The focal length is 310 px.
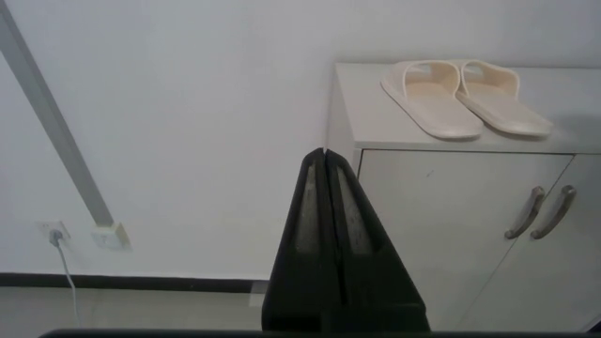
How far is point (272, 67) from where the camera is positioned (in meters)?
0.536

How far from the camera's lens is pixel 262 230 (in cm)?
76.3

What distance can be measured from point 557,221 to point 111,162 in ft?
2.532

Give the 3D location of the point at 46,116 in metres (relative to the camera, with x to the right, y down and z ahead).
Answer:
(-0.478, -0.106, 0.570)

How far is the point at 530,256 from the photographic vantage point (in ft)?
1.419

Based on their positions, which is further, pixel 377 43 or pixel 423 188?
pixel 377 43

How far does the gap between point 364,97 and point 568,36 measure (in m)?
0.422

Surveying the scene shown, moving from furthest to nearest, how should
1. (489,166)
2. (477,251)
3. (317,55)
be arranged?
(317,55) → (477,251) → (489,166)

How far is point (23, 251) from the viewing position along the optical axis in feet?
2.651

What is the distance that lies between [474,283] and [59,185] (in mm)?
851

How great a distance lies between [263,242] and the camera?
0.789 meters

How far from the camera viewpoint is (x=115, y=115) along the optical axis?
1.912 ft

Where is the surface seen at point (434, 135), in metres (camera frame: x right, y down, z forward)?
(0.143, -0.039, 0.319)

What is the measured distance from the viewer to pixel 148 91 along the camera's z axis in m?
0.556

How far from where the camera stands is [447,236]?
15.77 inches

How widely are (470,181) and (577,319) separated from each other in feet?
1.460

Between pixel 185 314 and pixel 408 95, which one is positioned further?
pixel 185 314

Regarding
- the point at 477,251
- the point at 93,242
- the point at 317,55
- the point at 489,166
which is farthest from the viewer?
the point at 93,242

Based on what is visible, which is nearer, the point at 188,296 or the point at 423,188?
the point at 423,188

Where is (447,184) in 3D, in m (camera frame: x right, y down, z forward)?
(0.169, 0.013, 0.345)

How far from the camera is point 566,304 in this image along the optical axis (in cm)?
51.2

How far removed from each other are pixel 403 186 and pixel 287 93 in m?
0.305

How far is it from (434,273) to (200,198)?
504mm
